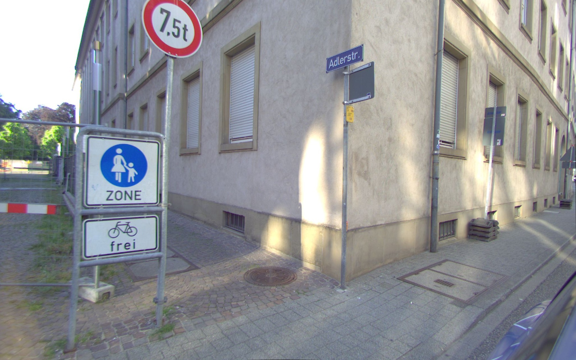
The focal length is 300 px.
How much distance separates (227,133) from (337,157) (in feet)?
11.9

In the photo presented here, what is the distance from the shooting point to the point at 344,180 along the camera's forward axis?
396 centimetres

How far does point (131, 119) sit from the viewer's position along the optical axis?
51.8 ft

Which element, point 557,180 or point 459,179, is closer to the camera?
point 459,179

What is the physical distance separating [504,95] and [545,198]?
741 cm

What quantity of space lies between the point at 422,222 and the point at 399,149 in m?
1.50

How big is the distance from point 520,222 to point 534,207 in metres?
3.03

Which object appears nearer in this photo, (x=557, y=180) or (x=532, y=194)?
(x=532, y=194)

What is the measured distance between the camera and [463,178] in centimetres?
673

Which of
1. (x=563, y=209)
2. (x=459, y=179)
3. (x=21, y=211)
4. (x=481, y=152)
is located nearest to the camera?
(x=21, y=211)

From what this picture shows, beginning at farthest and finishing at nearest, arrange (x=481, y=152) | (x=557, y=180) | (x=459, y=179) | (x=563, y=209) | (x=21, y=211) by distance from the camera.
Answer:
(x=557, y=180) > (x=563, y=209) > (x=481, y=152) > (x=459, y=179) > (x=21, y=211)

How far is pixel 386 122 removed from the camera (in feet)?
15.3

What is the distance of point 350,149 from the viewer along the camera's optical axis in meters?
4.08

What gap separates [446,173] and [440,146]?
85 centimetres

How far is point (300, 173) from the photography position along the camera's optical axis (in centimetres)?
483

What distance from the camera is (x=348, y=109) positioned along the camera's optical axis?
3.83 m

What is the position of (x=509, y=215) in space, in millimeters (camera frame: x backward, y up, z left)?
(-9150, -1156, -6938)

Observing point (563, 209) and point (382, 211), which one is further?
point (563, 209)

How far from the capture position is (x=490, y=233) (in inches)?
263

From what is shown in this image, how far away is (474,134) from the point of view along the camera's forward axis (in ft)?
23.1

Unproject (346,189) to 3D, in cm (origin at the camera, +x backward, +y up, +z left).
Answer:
(-390, -16, -82)

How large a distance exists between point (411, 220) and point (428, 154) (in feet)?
4.22

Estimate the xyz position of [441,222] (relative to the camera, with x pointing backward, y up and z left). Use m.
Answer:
(-5.98, -0.88, -3.16)
